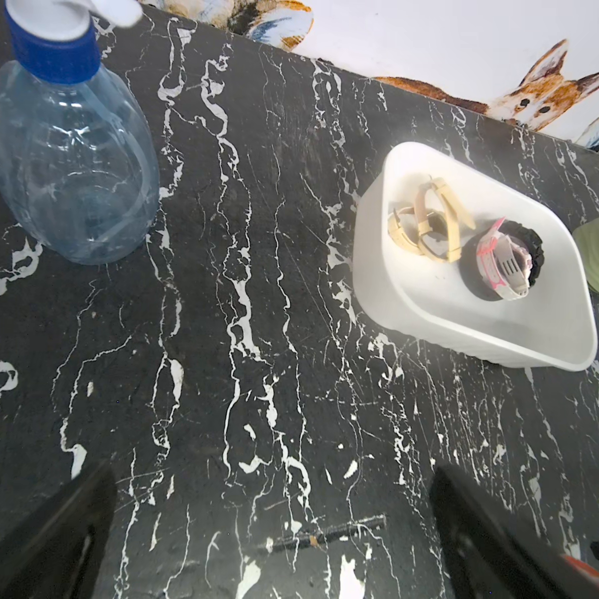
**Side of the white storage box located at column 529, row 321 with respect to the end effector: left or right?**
right

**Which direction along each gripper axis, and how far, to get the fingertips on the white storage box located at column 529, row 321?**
right: 27.5 cm, then down: 10.2 cm, then forward: 24.6 cm

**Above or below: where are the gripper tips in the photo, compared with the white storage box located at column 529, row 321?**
below

